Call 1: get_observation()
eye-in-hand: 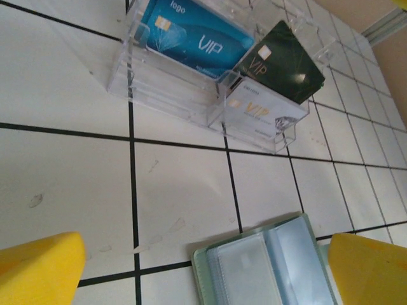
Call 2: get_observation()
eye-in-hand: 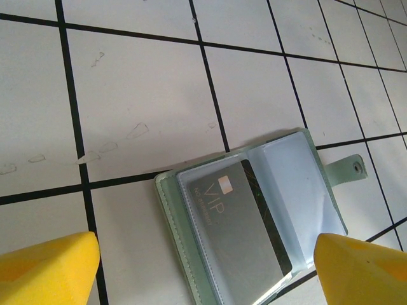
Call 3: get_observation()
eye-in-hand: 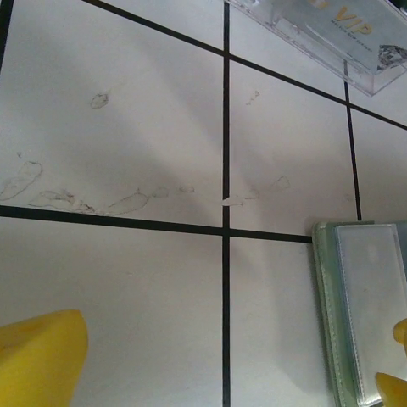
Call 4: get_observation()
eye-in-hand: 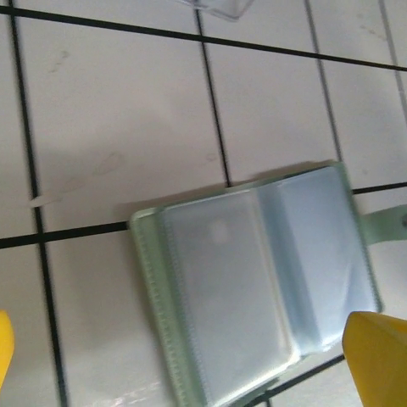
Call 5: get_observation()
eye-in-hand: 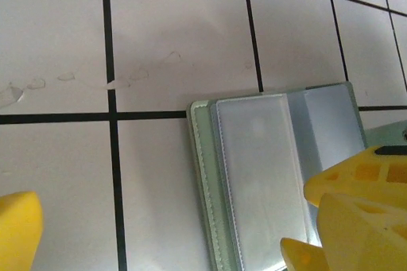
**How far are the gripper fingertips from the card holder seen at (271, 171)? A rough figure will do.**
~10 cm

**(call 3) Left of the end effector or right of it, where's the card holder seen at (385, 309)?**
right

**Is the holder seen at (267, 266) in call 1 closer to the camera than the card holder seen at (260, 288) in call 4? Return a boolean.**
false

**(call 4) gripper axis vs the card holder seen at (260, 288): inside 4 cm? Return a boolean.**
false

